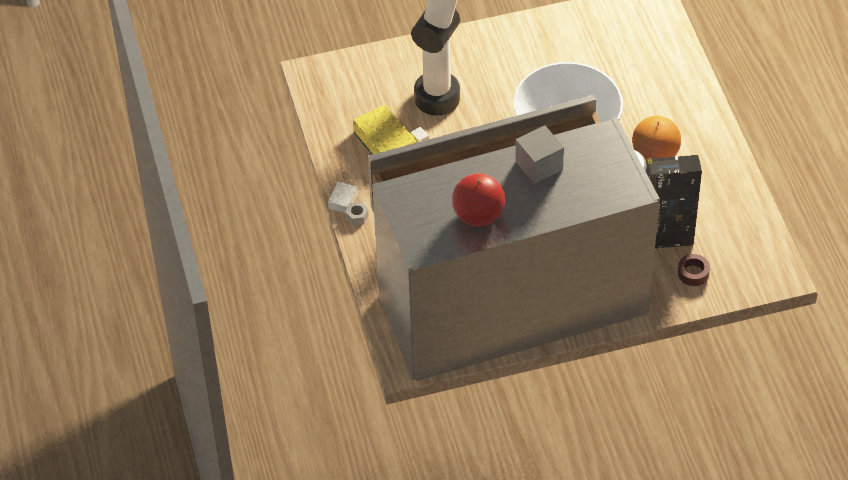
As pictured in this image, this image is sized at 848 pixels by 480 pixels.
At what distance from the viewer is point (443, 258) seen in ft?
11.233

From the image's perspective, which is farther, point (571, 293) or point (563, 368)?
point (563, 368)

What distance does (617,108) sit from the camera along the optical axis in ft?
12.785

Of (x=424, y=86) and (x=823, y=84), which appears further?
(x=823, y=84)

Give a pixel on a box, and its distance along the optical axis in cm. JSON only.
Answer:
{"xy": [676, 198], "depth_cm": 368.5}

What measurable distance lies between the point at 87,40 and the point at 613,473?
158.2cm

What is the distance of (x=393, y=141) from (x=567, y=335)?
46.3 cm

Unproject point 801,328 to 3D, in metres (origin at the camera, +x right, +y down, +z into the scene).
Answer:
(0.749, 0.175, 4.717)

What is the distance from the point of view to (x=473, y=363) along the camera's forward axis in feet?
11.962

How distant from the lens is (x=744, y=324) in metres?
4.726

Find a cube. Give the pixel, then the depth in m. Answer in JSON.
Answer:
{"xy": [539, 154], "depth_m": 3.474}

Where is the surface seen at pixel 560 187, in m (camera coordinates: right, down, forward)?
(0.201, -0.077, 3.501)

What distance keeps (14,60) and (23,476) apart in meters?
1.082

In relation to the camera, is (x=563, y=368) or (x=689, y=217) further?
(x=563, y=368)

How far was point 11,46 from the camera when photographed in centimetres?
522.8

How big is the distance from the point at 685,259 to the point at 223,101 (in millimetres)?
1645

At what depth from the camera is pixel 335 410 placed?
461.8cm

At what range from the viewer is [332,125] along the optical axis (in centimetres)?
395.3

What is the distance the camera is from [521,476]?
4.516 metres
